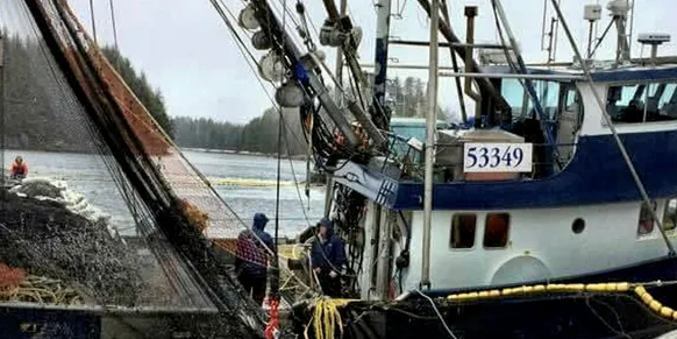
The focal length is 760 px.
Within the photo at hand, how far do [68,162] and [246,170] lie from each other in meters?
59.8

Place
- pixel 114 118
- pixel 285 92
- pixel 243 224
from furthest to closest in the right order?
pixel 285 92
pixel 243 224
pixel 114 118

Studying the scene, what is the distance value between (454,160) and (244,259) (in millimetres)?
2512

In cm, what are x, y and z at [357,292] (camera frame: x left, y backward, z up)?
(-25, -964, -158)

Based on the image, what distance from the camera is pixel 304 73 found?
8.21 m

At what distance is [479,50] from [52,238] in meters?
5.82

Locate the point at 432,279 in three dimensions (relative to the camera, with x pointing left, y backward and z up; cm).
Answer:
(-106, -845, -124)

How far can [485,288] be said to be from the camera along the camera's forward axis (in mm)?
8264

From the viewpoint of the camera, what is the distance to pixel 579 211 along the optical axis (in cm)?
863

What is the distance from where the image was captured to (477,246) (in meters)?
8.47

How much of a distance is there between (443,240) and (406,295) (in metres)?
1.05

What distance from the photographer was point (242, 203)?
34.6 metres

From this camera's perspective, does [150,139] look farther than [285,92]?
No

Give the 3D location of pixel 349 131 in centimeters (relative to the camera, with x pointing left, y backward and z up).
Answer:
(-14, -888, 45)

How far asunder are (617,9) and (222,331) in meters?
6.64

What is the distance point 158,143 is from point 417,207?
2.96 meters

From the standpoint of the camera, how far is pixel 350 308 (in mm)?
7239

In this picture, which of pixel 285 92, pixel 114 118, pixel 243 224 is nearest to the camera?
pixel 114 118

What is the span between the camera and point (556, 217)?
28.1 ft

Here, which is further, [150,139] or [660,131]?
[660,131]

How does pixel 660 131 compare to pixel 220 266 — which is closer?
pixel 220 266

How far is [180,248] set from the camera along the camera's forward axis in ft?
19.8

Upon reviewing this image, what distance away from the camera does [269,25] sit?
787cm
